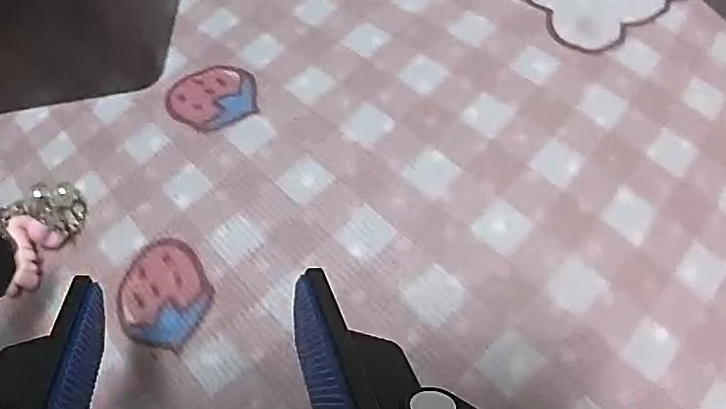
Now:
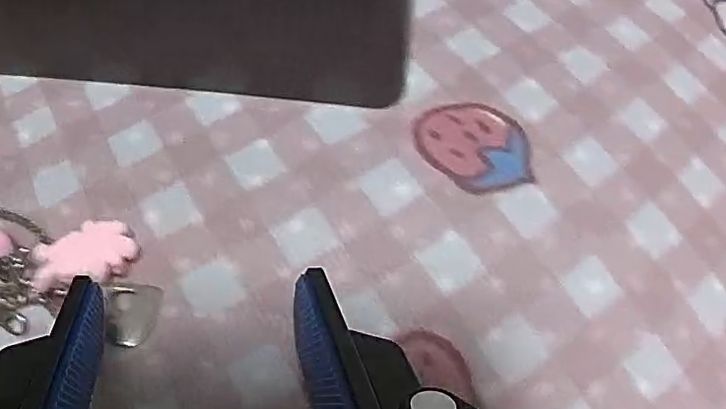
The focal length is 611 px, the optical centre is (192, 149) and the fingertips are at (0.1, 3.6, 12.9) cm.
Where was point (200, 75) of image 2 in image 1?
[28, 97]
